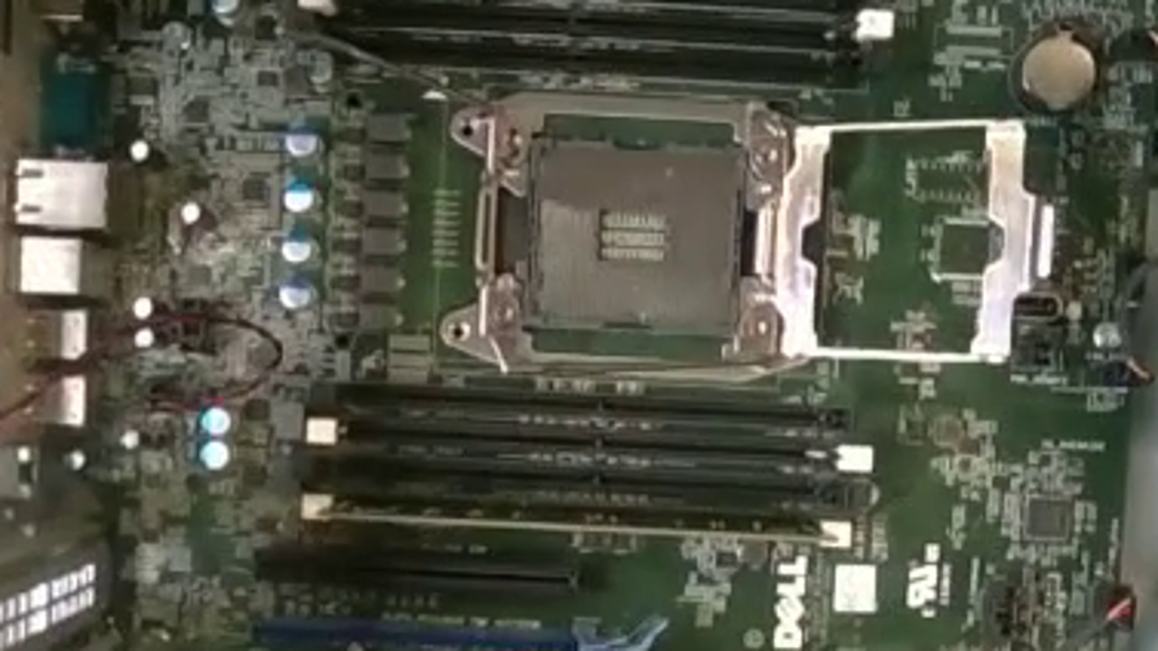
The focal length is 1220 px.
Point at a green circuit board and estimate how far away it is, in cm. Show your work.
Position in the image: (966, 545)
Edges: (115, 367), (1124, 425)
Size in the image = sqrt((1124 - 115)^2 + (425 - 367)^2) = 1011 px
Real size: about 28.5 cm
Distance = focal length * real size / size in the image = 1220 * 28.5 / 1011 = 34.4 cm
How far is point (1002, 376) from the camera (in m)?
0.341
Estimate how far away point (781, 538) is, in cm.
33.8
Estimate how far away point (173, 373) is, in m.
0.340
